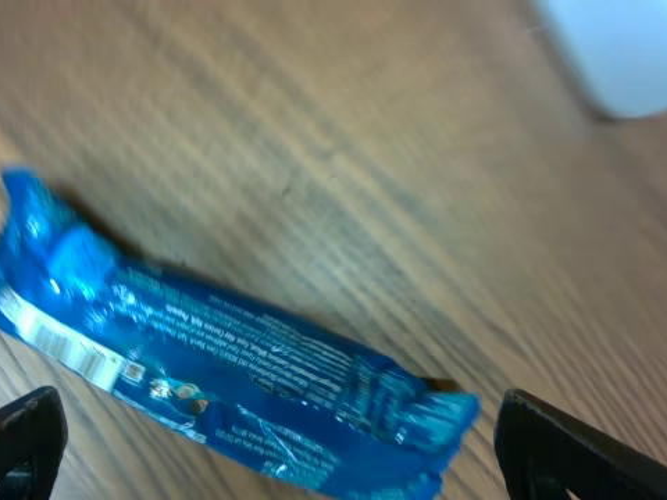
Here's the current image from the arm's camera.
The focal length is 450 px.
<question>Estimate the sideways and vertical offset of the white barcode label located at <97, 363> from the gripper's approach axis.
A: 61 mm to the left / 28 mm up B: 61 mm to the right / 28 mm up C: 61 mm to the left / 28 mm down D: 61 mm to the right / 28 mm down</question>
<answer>C</answer>
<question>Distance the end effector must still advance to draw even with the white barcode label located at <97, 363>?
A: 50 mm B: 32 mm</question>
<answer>A</answer>
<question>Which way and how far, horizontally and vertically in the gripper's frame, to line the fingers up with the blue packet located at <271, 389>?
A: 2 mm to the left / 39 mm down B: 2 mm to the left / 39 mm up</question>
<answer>A</answer>
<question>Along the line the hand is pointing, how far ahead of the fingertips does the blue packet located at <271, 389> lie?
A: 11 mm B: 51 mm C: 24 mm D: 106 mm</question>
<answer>B</answer>
